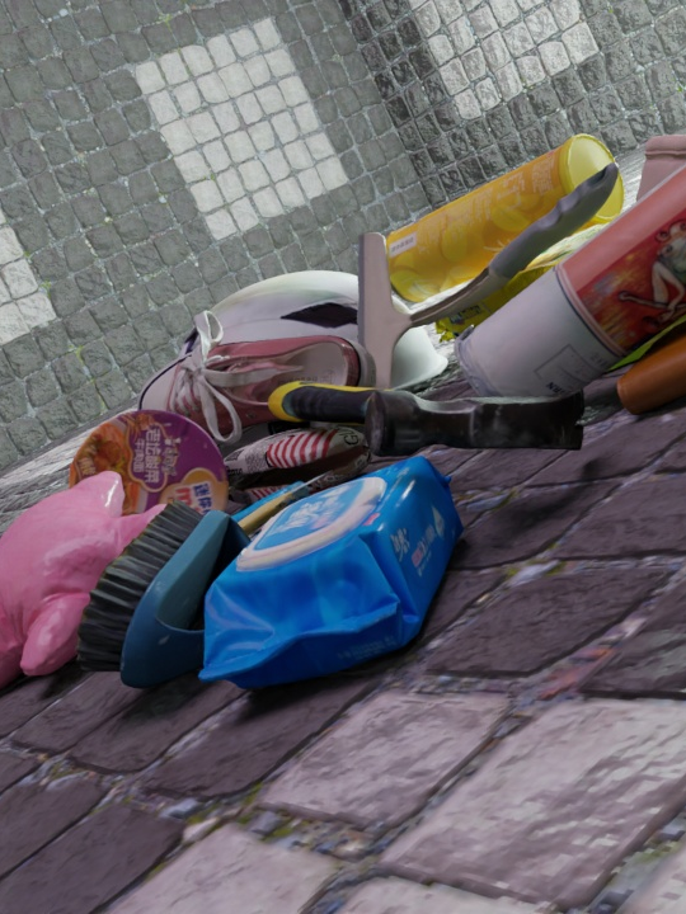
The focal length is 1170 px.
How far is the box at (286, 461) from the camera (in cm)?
83.2
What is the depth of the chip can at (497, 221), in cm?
96.9
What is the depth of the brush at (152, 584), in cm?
57.9
